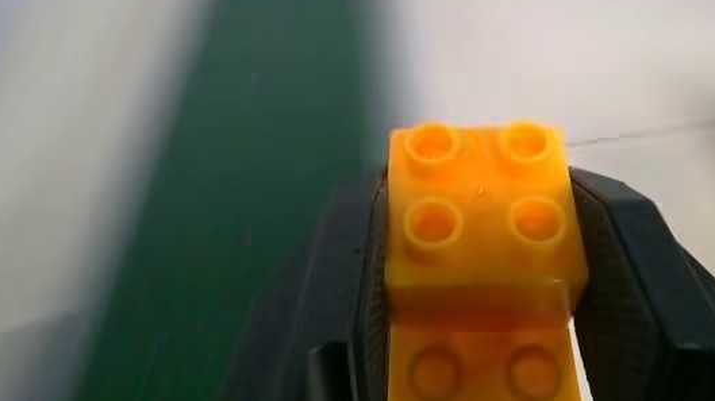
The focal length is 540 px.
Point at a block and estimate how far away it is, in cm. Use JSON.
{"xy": [483, 249], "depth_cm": 8.0}
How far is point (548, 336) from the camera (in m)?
0.083
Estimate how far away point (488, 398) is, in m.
0.080
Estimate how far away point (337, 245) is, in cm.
7.0
